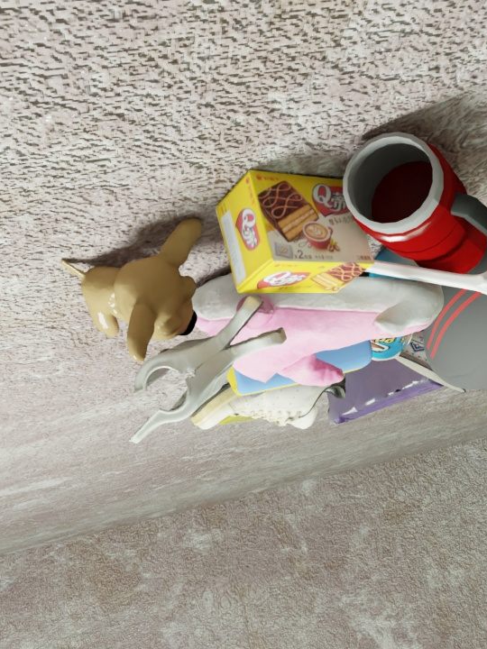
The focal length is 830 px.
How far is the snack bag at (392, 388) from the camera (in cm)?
127.5
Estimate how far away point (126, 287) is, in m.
0.667
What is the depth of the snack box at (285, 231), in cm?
68.5
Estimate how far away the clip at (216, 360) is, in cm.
69.1
